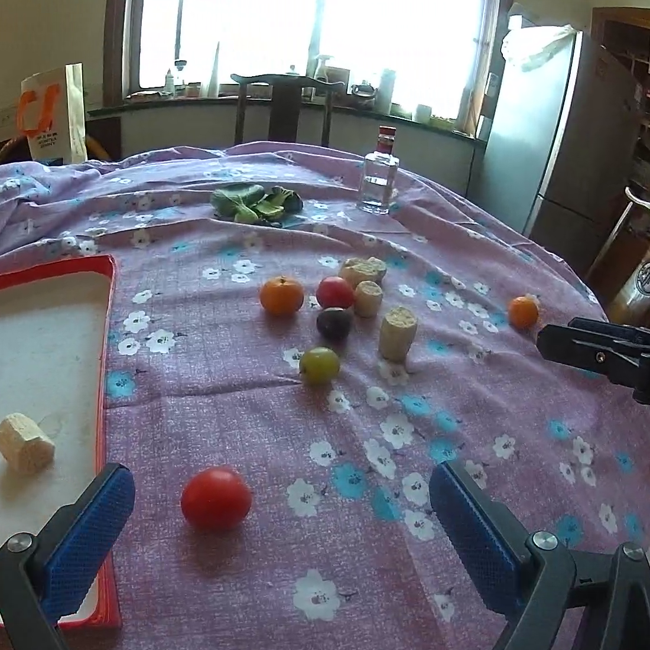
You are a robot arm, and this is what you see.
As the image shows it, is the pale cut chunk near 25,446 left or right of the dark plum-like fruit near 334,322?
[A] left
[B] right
[A] left
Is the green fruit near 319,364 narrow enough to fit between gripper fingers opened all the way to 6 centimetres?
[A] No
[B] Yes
[B] Yes
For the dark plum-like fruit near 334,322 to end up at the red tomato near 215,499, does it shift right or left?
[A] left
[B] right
[A] left
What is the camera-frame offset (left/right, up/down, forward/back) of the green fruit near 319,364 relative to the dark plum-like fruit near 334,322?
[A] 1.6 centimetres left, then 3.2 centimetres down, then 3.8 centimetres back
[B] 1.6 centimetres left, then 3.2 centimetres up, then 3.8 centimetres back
[A] 1.6 centimetres left, then 3.2 centimetres down, then 3.8 centimetres back
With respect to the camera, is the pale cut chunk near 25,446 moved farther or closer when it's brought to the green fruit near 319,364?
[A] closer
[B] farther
[B] farther
